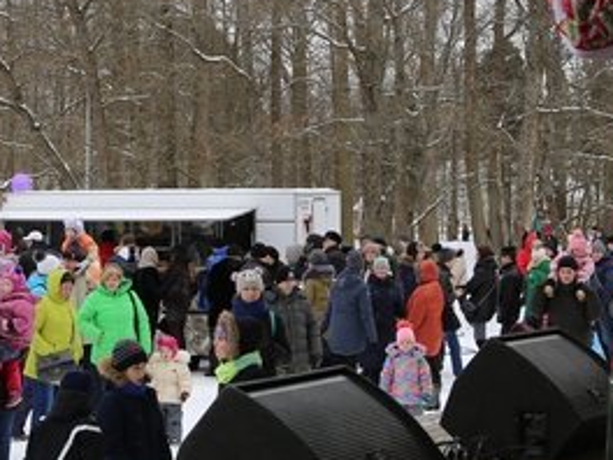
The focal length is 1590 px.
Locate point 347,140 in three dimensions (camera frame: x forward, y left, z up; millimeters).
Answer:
(31498, -805, 1773)

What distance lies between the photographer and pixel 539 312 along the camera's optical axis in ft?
50.2

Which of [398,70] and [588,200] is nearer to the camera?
[398,70]

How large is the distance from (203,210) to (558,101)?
497 inches

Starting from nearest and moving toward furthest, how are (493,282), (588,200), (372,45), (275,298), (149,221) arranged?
(275,298) → (493,282) → (149,221) → (372,45) → (588,200)

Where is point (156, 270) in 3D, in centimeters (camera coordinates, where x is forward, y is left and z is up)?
(1771, 166, -45)

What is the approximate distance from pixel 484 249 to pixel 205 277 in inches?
151

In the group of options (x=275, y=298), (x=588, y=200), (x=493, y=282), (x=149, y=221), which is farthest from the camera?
(x=588, y=200)

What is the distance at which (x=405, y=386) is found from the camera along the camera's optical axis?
1303 cm

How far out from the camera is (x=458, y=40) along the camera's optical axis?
32.5 m

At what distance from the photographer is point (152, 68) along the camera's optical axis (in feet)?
111

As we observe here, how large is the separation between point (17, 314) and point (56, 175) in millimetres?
21563

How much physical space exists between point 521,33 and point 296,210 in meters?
12.6

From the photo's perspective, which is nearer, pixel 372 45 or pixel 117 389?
pixel 117 389

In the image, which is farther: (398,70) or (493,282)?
(398,70)

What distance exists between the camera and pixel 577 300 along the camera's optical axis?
15.1m

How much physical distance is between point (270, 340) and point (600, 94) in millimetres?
21412

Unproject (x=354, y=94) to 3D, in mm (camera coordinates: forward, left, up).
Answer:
(32861, -986, 2813)

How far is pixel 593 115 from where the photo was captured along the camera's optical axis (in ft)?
105

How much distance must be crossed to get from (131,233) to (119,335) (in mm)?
11308

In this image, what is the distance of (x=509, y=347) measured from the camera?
6053 mm

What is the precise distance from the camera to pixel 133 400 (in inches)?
324

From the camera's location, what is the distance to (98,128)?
1323 inches
